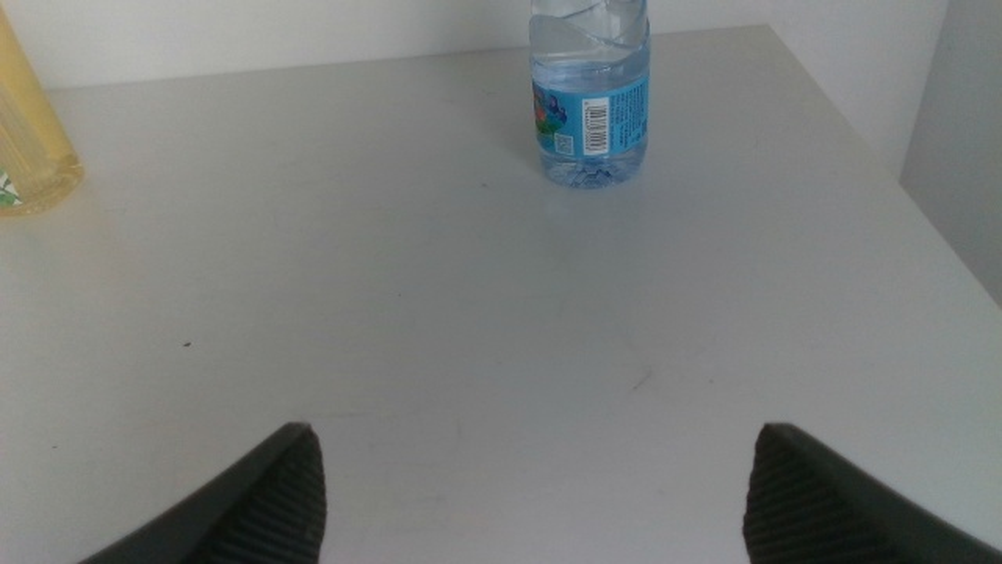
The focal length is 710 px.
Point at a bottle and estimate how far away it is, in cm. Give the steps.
Location: (589, 33)
Opposite edges: (534, 94), (647, 94)
Apparent size = 647 − 534 = 113 px
Actual size ≈ 6.0 cm
Distance from the camera = focal length × actual size ÷ apparent size = 710 × 6.0 ÷ 113 = 37.7 cm
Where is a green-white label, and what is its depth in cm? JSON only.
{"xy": [8, 193], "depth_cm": 45.6}
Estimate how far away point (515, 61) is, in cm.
58.0
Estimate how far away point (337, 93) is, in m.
0.57
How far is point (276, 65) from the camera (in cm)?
62.1
